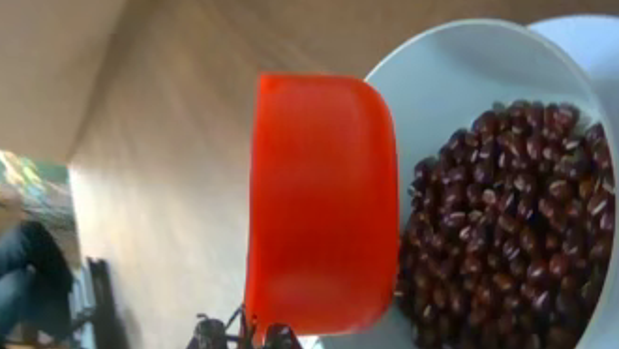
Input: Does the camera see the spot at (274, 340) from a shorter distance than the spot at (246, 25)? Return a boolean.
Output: True
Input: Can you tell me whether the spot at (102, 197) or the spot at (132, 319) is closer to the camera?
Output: The spot at (132, 319)
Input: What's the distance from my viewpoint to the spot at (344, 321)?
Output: Roughly 11.3 cm
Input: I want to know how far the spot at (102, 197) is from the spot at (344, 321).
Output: Roughly 73.1 cm
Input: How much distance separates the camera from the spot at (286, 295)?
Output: Roughly 10.8 cm
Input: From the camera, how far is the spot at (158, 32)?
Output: Roughly 73.8 cm
